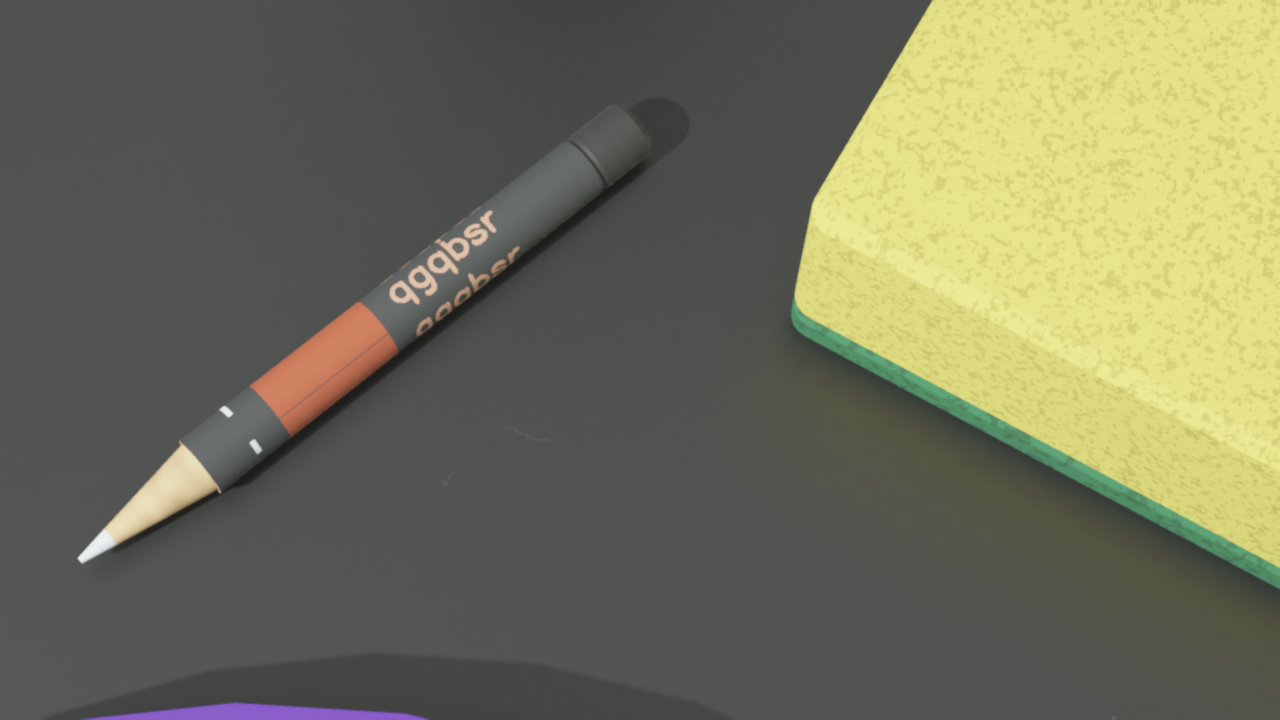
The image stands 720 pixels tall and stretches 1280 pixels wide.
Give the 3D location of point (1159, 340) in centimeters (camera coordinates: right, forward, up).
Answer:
(6.2, 29.8, 0.2)

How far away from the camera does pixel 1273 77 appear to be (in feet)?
1.018

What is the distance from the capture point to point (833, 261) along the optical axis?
31.0 cm

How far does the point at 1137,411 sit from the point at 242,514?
117 millimetres

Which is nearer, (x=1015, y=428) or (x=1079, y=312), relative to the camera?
(x=1079, y=312)

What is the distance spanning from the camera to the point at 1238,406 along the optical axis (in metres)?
0.295

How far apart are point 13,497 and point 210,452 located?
2.8 centimetres

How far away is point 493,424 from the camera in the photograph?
13.12 inches

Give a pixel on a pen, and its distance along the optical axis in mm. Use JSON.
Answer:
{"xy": [385, 321], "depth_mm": 329}

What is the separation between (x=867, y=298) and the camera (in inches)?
12.40

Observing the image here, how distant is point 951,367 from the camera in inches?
12.59

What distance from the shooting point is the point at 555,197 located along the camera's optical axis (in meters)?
0.336

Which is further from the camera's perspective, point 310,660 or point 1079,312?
point 310,660

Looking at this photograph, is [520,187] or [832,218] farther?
[520,187]

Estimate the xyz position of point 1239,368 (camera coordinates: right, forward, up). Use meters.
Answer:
(0.071, 0.297, -0.001)

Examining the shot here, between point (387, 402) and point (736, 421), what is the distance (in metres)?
0.047

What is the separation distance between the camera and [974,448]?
33.3cm

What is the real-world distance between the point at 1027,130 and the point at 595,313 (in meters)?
0.066
